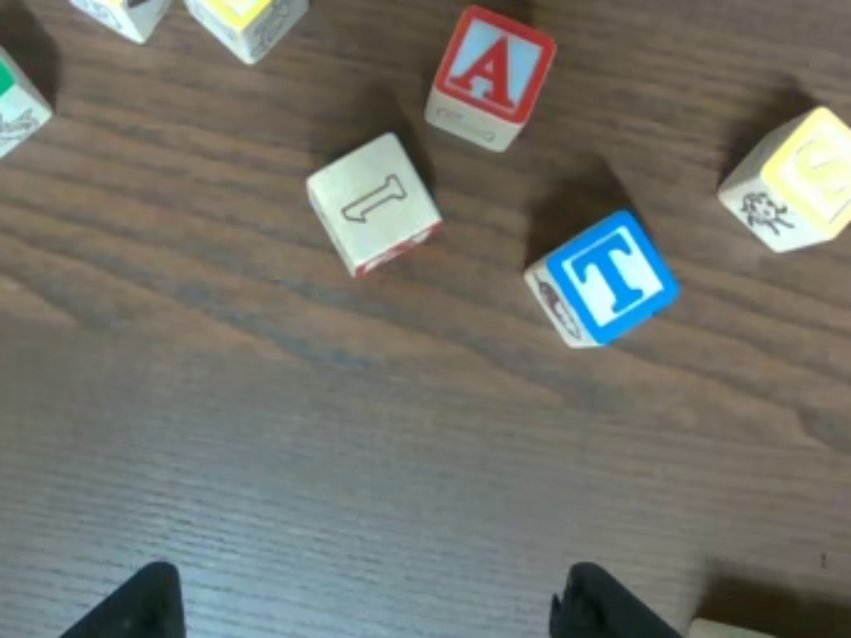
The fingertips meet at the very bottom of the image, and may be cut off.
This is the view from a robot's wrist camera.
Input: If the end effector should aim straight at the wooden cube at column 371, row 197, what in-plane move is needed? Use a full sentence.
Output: Aiming the tool tip at the wooden cube at column 371, row 197 without moving forward requires 0.2 cm right and 0.5 cm up.
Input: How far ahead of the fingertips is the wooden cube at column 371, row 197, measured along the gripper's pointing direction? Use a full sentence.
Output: Along the tool axis, the wooden cube at column 371, row 197 sits beyond the tool tip by 15.3 cm.
